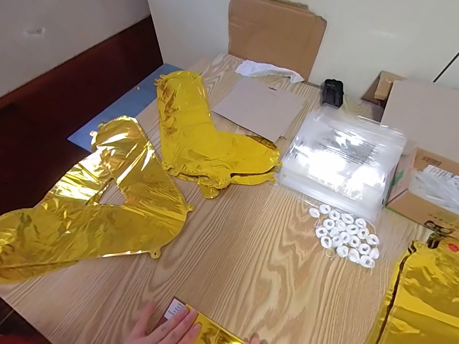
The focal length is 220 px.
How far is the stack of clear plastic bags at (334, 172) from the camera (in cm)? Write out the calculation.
Edges: (292, 140), (391, 181)
True size ≈ 24.7 cm
Size in the image = √((391 - 292)² + (181 - 140)²) = 107 px
Distance = focal length · true size / size in the image = 220 · 24.7 / 107 = 50.8 cm
